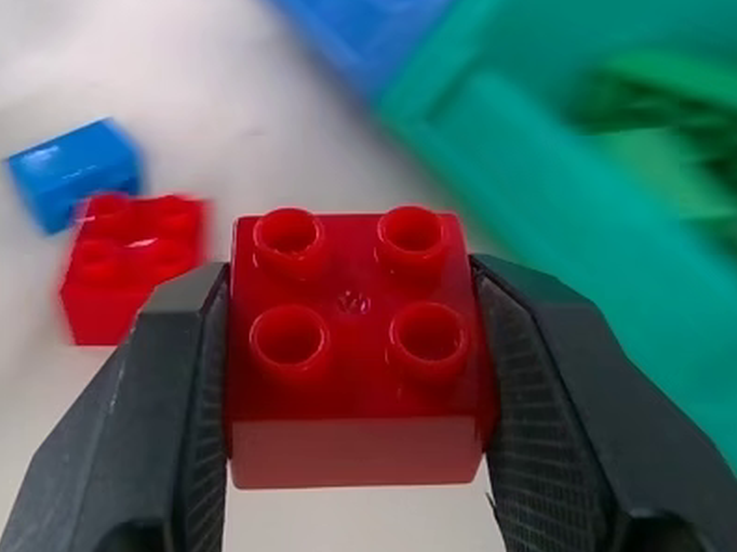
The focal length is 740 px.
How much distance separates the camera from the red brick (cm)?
Around 8.7 centimetres.
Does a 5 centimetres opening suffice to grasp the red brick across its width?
Yes
